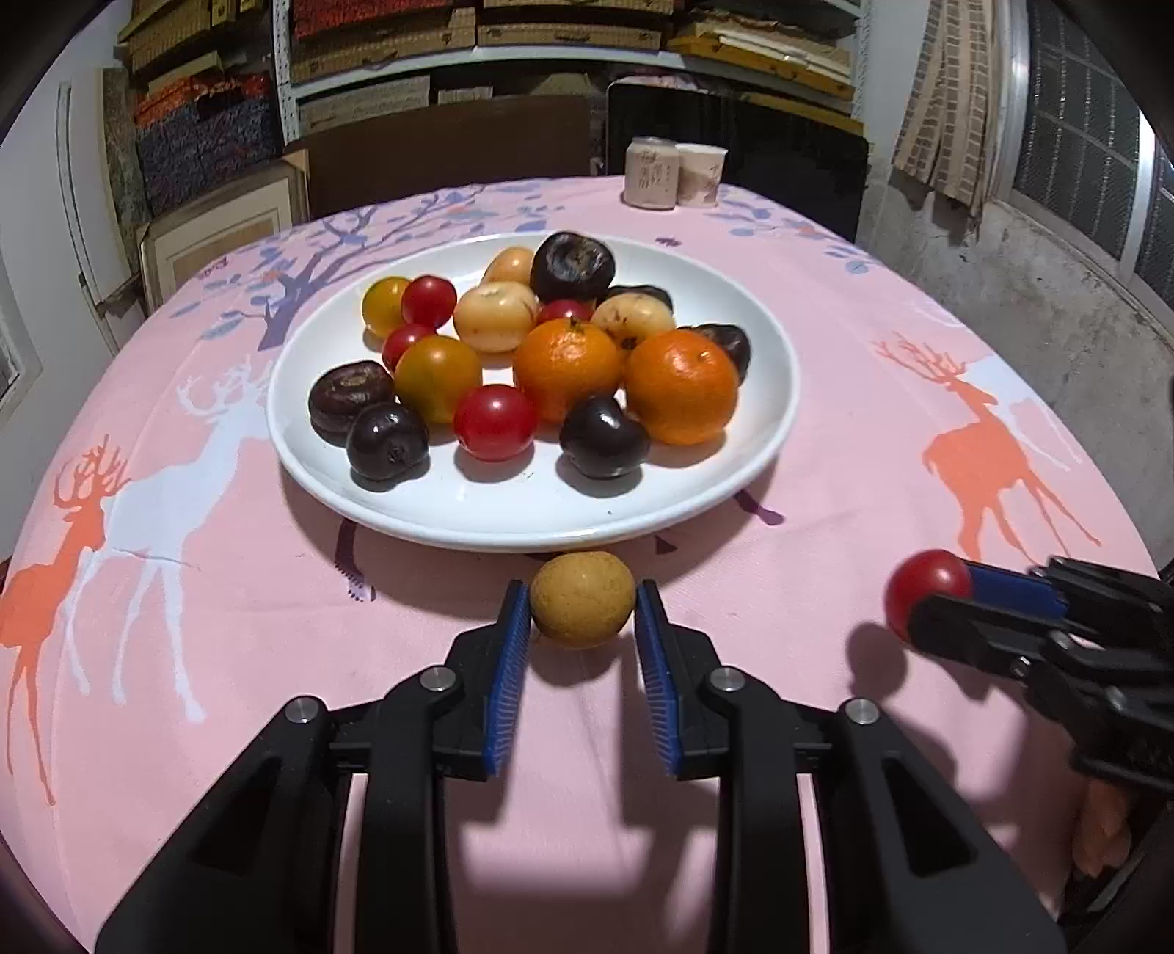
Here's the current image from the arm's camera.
If you stretched a string from the red tomato @ (495, 422) straight to the white plate @ (523, 505), how long would it be? Answer: Around 32 mm.
What's the grasp width for the red tomato @ (495, 422)? Answer: 30 mm or so.
Looking at this photo, is the paper cup @ (703, 164) or the tan round fruit @ (585, 594) farther from where the picture was taken? Answer: Farther: the paper cup
Estimate the camera's range to the red tomato @ (495, 422). Answer: Estimated at 160 mm.
